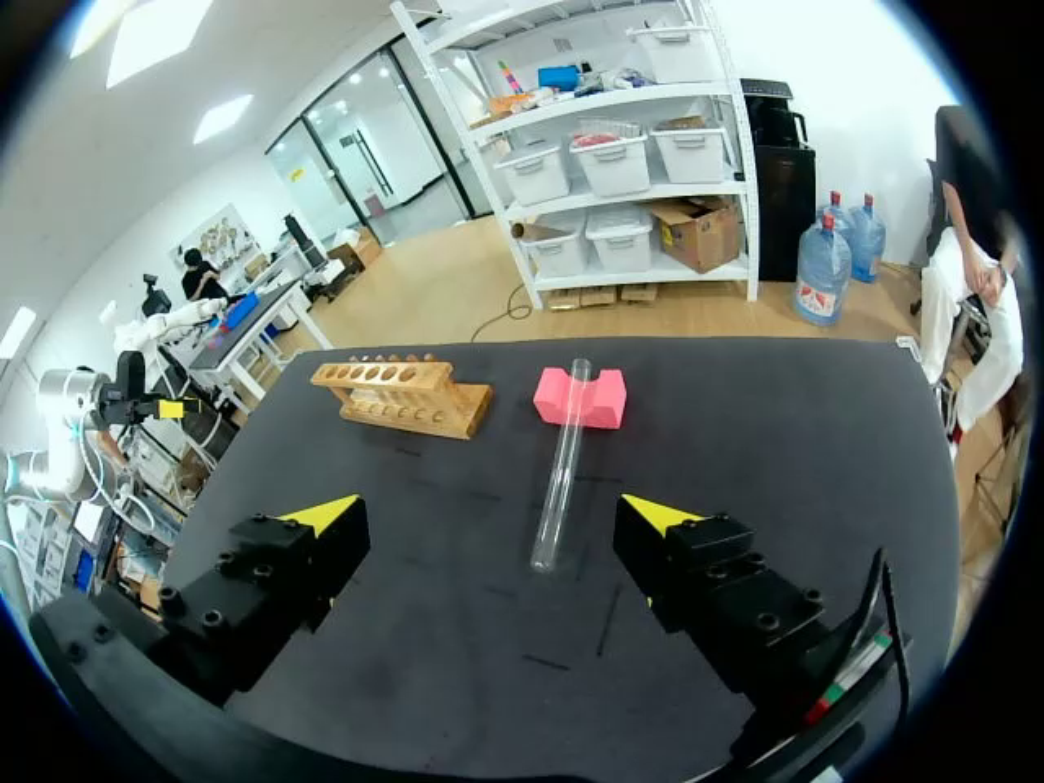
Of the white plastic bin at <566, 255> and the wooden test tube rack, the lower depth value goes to the wooden test tube rack.
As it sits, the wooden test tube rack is 84 millimetres tall.
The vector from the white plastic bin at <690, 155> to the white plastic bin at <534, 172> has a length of 649 millimetres.
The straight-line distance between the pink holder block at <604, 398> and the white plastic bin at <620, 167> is 1177 millimetres.
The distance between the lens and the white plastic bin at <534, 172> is 1251 millimetres.
